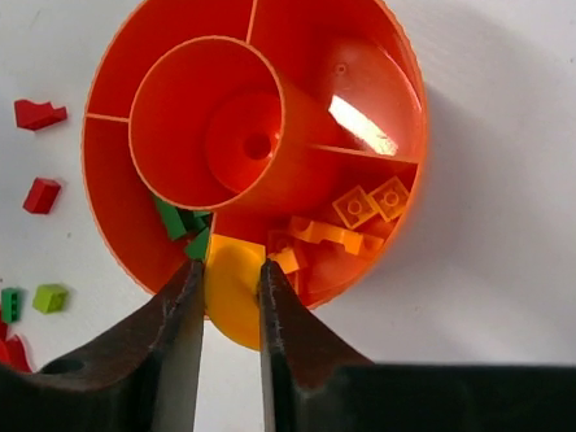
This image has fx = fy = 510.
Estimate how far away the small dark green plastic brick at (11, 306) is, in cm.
37.5
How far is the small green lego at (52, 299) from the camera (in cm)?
33.5
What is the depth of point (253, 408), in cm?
29.4
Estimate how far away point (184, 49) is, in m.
0.19
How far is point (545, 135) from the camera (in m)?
0.24
